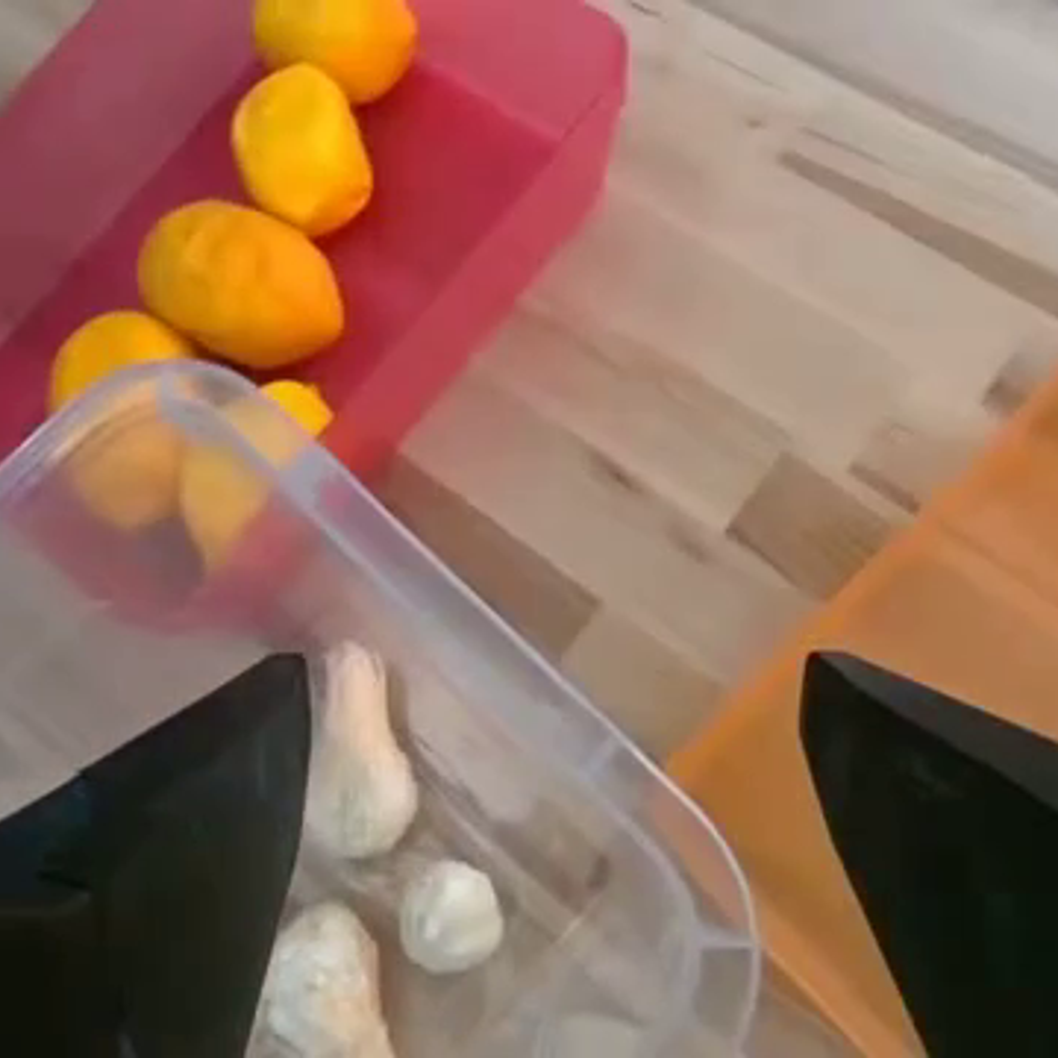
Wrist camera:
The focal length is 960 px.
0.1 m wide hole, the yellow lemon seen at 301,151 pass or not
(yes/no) yes
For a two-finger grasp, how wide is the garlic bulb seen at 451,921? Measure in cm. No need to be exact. around 3 cm
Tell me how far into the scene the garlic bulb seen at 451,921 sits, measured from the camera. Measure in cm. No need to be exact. around 29 cm
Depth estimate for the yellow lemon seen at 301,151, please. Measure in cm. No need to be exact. around 35 cm
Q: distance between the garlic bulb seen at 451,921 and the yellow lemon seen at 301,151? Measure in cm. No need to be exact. around 27 cm
